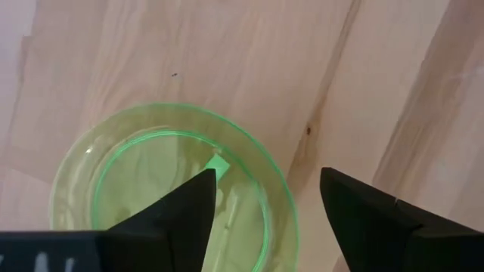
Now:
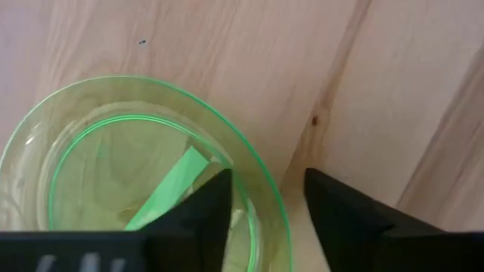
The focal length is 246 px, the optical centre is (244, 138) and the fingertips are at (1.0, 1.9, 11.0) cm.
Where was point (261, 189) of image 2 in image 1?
[272, 182]
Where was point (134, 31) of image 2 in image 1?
[167, 66]
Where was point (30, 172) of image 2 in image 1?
[83, 181]
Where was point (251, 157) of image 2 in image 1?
[264, 158]
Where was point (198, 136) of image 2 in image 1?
[221, 145]
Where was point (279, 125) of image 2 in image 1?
[283, 134]
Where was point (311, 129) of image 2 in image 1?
[306, 137]
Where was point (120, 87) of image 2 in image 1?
[155, 111]
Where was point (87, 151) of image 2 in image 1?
[127, 161]
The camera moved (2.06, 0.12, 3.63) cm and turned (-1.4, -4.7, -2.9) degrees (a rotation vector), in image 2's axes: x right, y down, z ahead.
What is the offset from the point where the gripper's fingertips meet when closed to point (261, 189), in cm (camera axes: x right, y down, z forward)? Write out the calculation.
Same point in image 1: (272, 182)
Lens distortion: small
Without the rotation = (272, 182) rotated by (1.4, 4.7, 2.9) degrees = (290, 178)
Disparity in x = 290 − 261 = 29 px
Pixels from centre = 290 − 244 = 46 px
Depth = (focal length × move right − pixels from centre × move ahead) / disparity = (246 × 2.06 − 46 × 3.63) / 29 = (506.76 − 166.98) / 29 = 339.78 / 29 = 11.7 cm
Right of the camera = (x − centre x) × depth / focal length = (261 − 244) × 11.7 / 246 = 0.8 cm
Down from the camera = (y − centre y) × depth / focal length = (189 − 138) × 11.7 / 246 = 2.4 cm
From the fingertips = (right, down, depth) − fingertips = (0.8, 2.4, 11.7) − (1.0, 1.9, 11.0) = (-0.2, 0.5, 0.7) cm
Between the fingers? maybe
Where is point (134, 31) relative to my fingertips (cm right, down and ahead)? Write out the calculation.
Same point in image 1: (167, 66)
Lens distortion: small
Without the rotation = (167, 66) rotated by (1.4, 4.7, 2.9) degrees = (192, 58)
Disparity in x = 192 − 134 = 58 px
Pixels from centre = 192 − 244 = -52 px
Depth = (focal length × move right − pixels from centre × move ahead) / disparity = (246 × 2.06 − (-52) × 3.63) / 58 = (506.76 − (-188.76)) / 58 = 695.52 / 58 = 12.0 cm
Right of the camera = (x − centre x) × depth / focal length = (134 − 244) × 12.0 / 246 = -5.4 cm
Down from the camera = (y − centre y) × depth / focal length = (31 − 138) × 12.0 / 246 = -5.2 cm
From the fingertips = (right, down, depth) − fingertips = (-5.4, -5.2, 12.0) − (1.0, 1.9, 11.0) = (-6.4, -7.1, 1.0) cm
Between the fingers? no
